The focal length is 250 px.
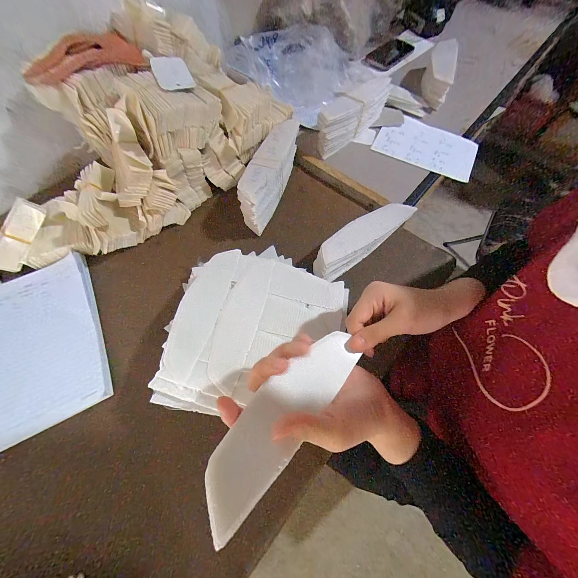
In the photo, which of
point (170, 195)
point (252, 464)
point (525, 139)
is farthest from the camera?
point (525, 139)

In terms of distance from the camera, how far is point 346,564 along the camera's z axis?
2.586 ft

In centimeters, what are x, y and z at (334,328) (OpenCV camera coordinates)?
(5.9, 5.1, 31.9)

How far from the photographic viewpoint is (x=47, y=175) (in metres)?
0.48

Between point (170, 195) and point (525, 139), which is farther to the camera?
point (525, 139)

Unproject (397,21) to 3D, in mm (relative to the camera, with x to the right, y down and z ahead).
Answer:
(309, -761, 702)

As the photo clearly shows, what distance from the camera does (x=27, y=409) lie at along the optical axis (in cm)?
32.4

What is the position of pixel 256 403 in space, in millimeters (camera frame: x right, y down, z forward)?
(-24, 86, 187)

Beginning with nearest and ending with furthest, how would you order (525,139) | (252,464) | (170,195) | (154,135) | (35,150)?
1. (252,464)
2. (154,135)
3. (170,195)
4. (35,150)
5. (525,139)

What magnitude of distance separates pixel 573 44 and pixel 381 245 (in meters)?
1.22

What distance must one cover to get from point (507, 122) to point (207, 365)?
4.833ft

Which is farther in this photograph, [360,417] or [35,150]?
[35,150]

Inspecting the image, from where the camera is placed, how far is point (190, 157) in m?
0.41

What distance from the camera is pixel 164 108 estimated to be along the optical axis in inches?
13.48

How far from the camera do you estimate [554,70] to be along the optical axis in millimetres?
914

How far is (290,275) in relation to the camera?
0.34 metres

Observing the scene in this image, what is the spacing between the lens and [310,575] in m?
0.78

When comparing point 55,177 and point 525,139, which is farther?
point 525,139

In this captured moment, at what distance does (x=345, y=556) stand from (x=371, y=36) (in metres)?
1.56

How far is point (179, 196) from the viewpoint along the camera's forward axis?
0.45 meters

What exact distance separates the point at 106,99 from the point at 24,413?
46.3cm

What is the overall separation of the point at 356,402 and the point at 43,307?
1.564 feet

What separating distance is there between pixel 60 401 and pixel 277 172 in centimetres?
45.7
